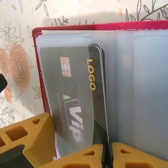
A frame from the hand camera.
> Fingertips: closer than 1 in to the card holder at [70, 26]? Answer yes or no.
No
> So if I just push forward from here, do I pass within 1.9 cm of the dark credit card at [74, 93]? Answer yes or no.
No
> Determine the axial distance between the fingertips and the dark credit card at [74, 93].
Approx. 2.1 cm.
